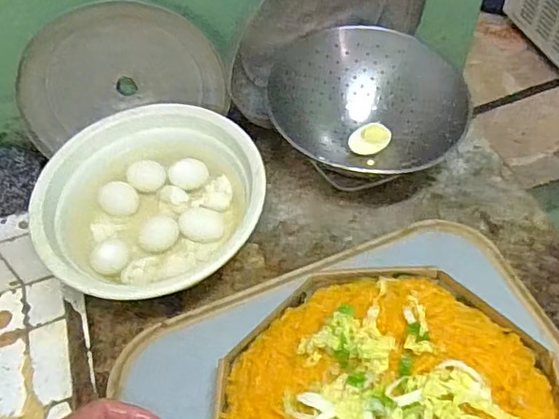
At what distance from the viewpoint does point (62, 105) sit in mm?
636

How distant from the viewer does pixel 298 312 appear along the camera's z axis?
0.541 metres

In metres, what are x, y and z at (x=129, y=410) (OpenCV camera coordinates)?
(-0.122, 0.163, 0.437)

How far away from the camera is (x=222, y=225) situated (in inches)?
25.22

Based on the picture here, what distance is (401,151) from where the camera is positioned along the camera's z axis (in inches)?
26.40

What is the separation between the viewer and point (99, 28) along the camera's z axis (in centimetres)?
61.2

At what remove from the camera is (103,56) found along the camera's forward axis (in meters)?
0.630

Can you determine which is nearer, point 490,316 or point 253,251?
point 490,316

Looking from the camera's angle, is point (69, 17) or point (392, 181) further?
point (392, 181)

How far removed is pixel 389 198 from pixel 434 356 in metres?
0.229

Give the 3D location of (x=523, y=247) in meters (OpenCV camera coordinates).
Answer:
(0.281, 0.043, 0.621)

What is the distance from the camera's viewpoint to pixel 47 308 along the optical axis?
2.408 ft

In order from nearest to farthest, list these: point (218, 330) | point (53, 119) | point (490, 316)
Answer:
point (490, 316), point (218, 330), point (53, 119)

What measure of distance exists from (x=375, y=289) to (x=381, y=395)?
107 millimetres

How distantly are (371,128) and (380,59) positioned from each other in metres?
0.098

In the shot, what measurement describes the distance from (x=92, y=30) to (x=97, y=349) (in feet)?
1.171

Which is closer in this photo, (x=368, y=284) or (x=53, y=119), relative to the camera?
(x=368, y=284)

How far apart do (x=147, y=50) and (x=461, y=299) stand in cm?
45.2

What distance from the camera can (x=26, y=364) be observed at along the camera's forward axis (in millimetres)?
692

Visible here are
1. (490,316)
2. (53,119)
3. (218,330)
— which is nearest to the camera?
(490,316)

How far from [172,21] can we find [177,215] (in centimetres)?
22.6

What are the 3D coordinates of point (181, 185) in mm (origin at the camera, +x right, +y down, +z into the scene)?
(-121, -29, 664)

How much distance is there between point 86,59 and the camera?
624 millimetres
